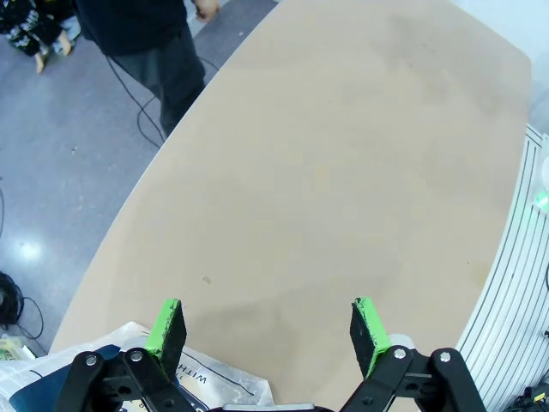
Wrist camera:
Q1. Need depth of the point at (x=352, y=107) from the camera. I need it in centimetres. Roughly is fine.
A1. 50 cm

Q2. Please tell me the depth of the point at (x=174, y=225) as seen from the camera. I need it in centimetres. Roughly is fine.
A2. 47 cm

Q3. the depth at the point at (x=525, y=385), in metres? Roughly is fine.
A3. 0.47 m

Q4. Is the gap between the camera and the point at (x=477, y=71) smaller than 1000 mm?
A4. Yes

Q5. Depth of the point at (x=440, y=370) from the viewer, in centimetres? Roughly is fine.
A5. 8 cm

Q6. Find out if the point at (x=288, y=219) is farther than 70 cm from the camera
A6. No

